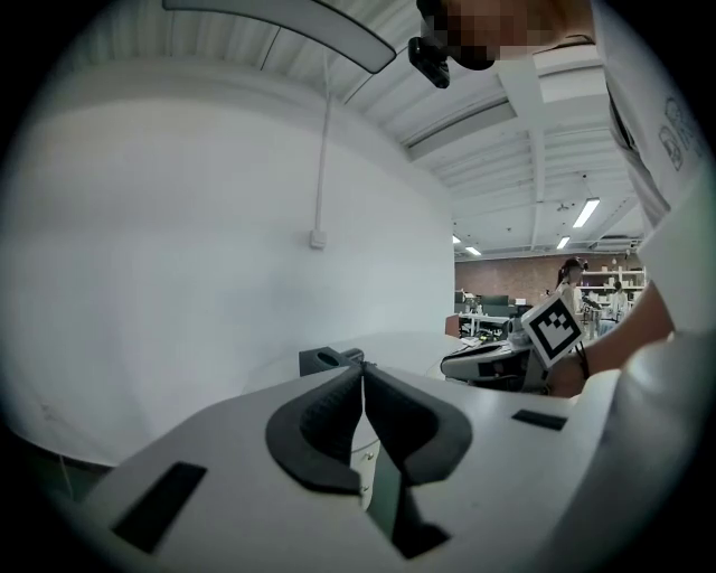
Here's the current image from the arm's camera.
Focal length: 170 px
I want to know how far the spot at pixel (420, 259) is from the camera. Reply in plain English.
The spot at pixel (420, 259) sits about 1.51 m away.

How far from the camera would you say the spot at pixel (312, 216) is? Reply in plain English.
Close to 0.86 m.

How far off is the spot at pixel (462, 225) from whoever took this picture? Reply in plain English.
The camera is 3.42 m from the spot at pixel (462, 225).

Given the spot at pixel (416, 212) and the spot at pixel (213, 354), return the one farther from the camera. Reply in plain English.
The spot at pixel (416, 212) is the farther one.

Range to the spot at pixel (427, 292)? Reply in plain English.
Around 1.59 m.

